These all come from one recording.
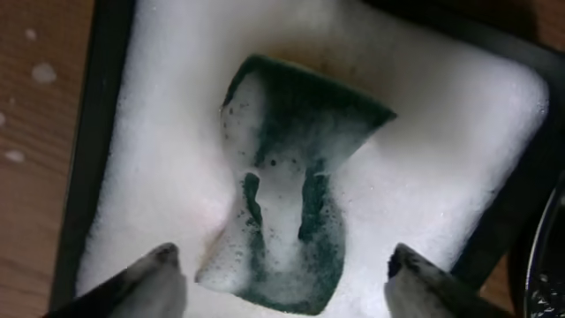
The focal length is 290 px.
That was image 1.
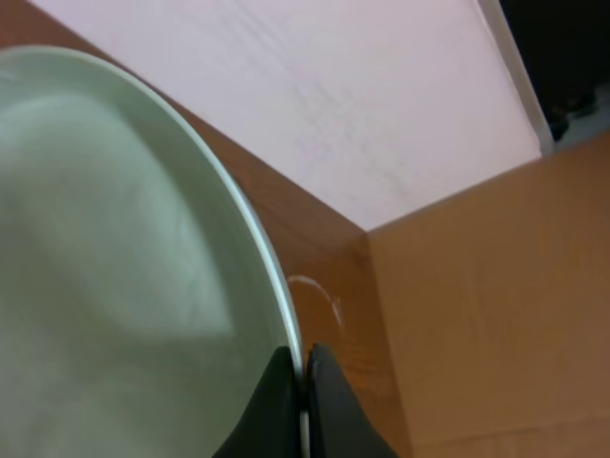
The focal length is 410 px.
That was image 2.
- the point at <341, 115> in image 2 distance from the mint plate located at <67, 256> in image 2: 533 mm
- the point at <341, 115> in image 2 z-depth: 611 mm
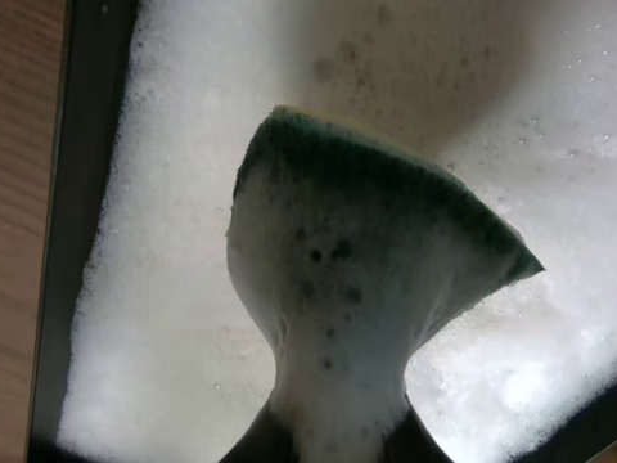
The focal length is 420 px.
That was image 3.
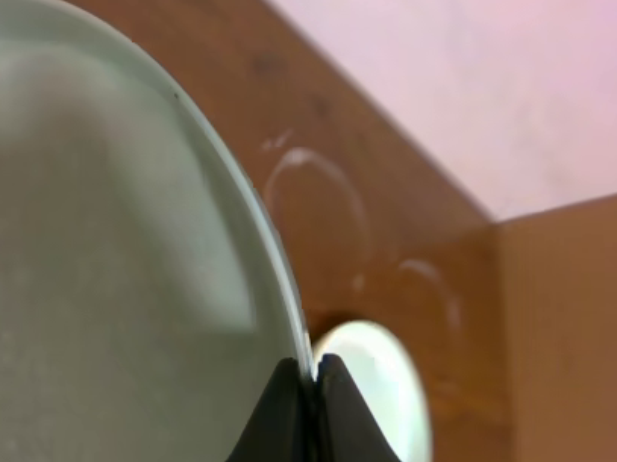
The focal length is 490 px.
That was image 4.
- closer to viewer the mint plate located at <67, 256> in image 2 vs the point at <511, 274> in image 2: The mint plate located at <67, 256> in image 2
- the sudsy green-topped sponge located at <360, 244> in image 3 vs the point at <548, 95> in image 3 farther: The point at <548, 95> in image 3
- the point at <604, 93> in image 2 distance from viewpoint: 678 mm
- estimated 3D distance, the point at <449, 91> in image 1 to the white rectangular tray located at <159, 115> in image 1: 136 mm
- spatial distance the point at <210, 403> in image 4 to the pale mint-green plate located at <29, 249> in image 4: 51 mm
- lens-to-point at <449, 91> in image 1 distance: 129 mm
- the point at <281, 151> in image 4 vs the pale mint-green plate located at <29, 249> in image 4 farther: The point at <281, 151> in image 4
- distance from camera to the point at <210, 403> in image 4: 100 mm
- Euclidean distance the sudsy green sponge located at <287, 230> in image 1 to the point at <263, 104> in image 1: 57 mm
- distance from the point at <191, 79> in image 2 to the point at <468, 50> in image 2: 364 mm
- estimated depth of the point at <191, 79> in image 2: 525 mm
